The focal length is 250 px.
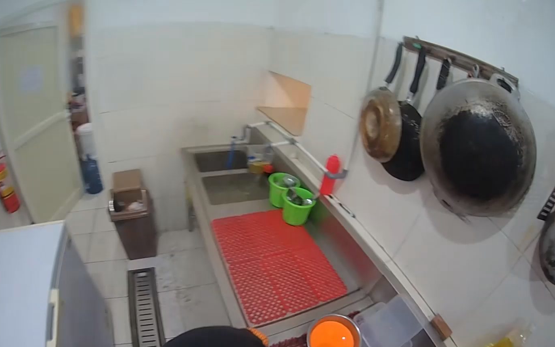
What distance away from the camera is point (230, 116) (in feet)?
6.26

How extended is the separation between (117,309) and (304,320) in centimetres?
154.8

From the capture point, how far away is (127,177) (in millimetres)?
1599

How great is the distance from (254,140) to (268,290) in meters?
1.41

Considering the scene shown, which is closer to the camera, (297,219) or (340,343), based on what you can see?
(340,343)

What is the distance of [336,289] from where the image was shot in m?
0.95

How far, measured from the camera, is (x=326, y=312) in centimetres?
83.2

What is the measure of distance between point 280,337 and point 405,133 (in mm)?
798

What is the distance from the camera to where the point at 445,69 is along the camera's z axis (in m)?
0.60

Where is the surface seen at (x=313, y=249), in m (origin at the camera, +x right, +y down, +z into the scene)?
(0.180, 0.361, 1.147)

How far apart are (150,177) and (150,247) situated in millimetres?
665

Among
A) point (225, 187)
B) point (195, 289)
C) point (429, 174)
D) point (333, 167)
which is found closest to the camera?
point (429, 174)

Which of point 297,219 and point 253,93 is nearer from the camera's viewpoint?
point 297,219

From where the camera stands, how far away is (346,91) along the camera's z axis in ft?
5.90

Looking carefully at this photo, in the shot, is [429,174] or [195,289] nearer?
[429,174]

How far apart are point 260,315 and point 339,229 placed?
1.770ft

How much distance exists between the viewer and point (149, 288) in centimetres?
163.9

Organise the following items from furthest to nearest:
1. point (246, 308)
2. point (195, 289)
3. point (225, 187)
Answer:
point (195, 289), point (225, 187), point (246, 308)

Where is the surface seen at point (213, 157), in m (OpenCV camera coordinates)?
(-0.429, -0.112, 1.652)

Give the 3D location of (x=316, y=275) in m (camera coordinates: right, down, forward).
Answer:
(0.180, 0.437, 1.011)

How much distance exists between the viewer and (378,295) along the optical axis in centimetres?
86.4

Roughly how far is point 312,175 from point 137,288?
1.60 m

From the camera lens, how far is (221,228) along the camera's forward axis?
1174 millimetres
